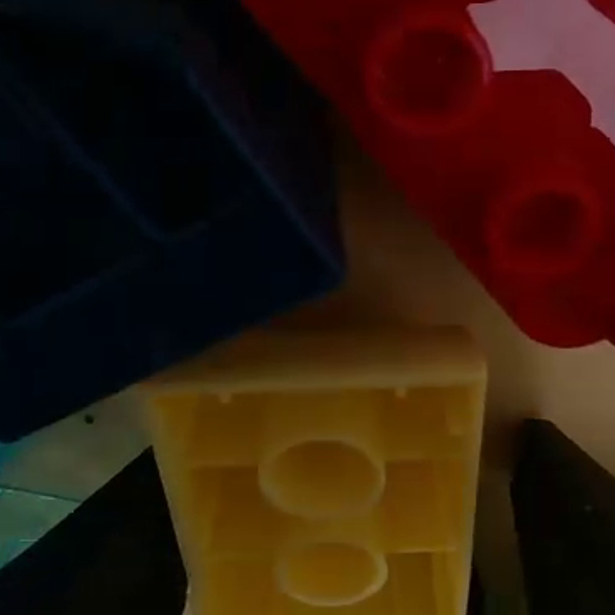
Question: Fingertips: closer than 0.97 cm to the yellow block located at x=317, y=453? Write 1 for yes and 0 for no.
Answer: 0

